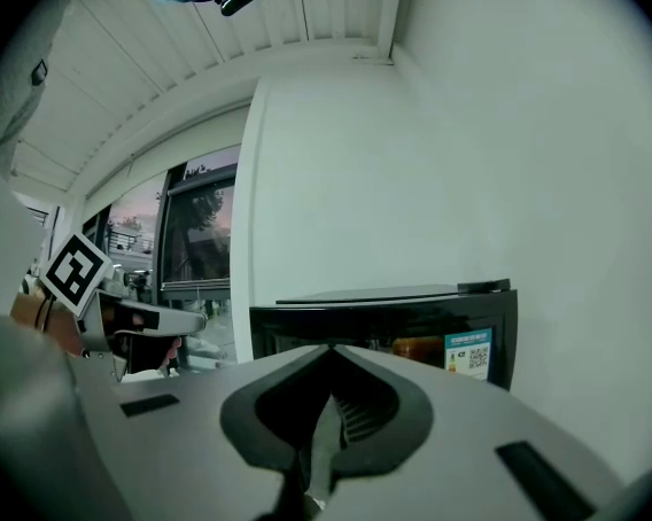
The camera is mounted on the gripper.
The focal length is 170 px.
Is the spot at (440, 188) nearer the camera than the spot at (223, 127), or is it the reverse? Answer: the spot at (440, 188)
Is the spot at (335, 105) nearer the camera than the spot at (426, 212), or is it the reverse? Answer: the spot at (426, 212)
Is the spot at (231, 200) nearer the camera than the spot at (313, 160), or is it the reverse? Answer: the spot at (313, 160)
